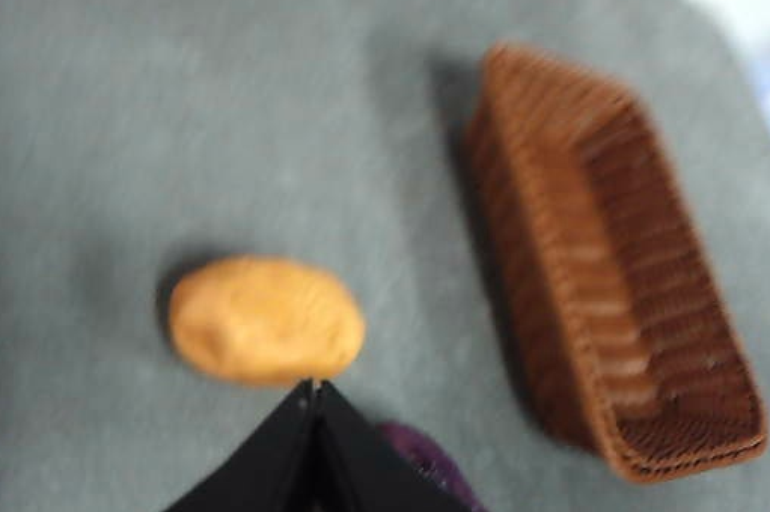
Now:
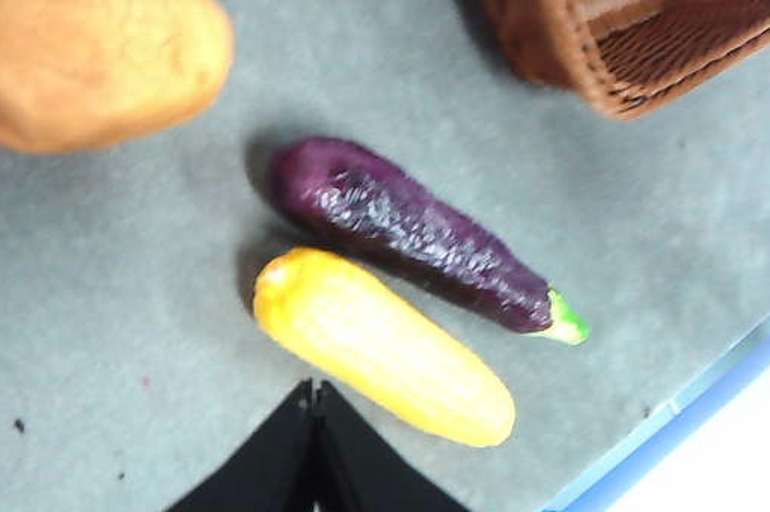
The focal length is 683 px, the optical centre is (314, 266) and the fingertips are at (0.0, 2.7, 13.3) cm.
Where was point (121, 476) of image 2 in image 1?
out of view
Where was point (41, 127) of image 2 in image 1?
[237, 356]
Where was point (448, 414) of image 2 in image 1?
out of view
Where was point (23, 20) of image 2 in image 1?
[254, 289]
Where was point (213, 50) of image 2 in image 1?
[353, 340]
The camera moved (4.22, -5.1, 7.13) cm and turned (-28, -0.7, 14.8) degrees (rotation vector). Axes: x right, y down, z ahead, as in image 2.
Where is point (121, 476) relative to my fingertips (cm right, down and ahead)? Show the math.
Match in image 1: out of view, so can't triangulate
Depth by eye ≈ 23.9 cm
Right of the camera = (x − centre x) × depth ÷ focal length = (121 − 314) × 23.9 ÷ 683 = -6.8 cm
Down from the camera = (y − centre y) × depth ÷ focal length = (476 − 266) × 23.9 ÷ 683 = 7.3 cm
Offset = (right, down, depth) − fingertips = (-6.8, 7.3, 23.9) − (0.0, 2.7, 13.3) = (-6.8, 4.6, 10.6) cm
Between the fingers? no
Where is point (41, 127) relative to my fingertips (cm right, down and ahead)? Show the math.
Match in image 1: (237, 356)
Lens distortion: small
With the camera's turn undone = (237, 356) rotated by (28, 0.7, -14.8) degrees = (223, 32)
Parallax in x = 223 − 41 = 182 px
Pixels from centre = 223 − 314 = -91 px
Depth = (focal length × move right − pixels from centre × move ahead) ÷ parallax = (683 × 4.22 − (-91) × 7.13) ÷ 182 = (2882.26 − (-648.83)) ÷ 182 = 3531.09 ÷ 182 = 19.4 cm
Right of the camera = (x − centre x) × depth ÷ focal length = (41 − 314) × 19.4 ÷ 683 = -7.8 cm
Down from the camera = (y − centre y) × depth ÷ focal length = (127 − 266) × 19.4 ÷ 683 = -3.9 cm
Offset = (right, down, depth) − fingertips = (-7.8, -3.9, 19.4) − (0.0, 2.7, 13.3) = (-7.8, -6.6, 6.1) cm
Between the fingers? no
